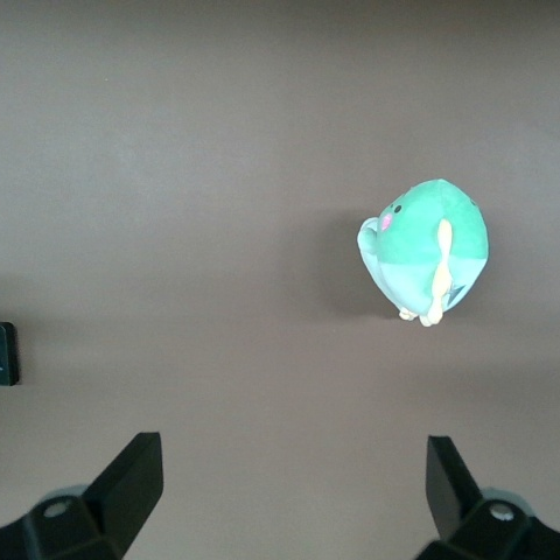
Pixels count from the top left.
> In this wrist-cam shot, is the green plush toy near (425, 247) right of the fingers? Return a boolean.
True
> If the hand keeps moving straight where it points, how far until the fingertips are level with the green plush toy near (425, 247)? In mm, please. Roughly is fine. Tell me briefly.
Something like 234 millimeters.
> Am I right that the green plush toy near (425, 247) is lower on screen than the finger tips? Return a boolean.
False.
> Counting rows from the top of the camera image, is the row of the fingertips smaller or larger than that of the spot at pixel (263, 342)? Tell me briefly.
The row number is larger for the fingertips.
